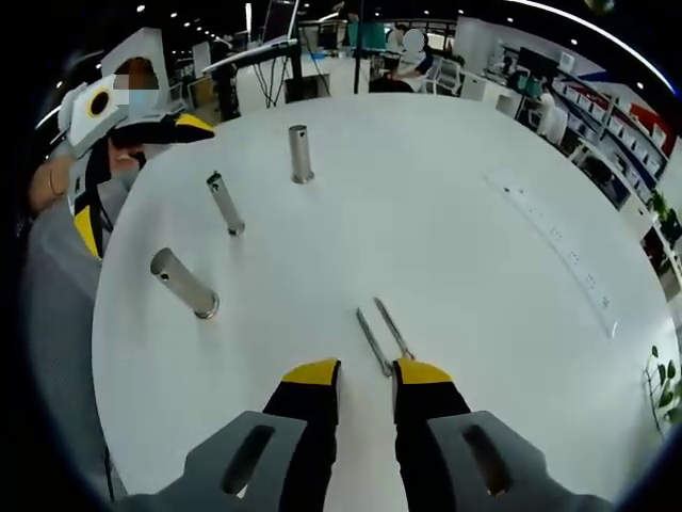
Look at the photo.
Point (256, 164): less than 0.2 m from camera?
No.
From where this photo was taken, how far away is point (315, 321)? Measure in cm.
Around 15.0 cm.
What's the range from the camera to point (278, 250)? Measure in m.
Close to 0.184 m.
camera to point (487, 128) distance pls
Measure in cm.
That's 42.3 cm.
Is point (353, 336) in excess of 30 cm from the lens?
No.
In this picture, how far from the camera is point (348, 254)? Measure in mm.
Close to 183 mm.
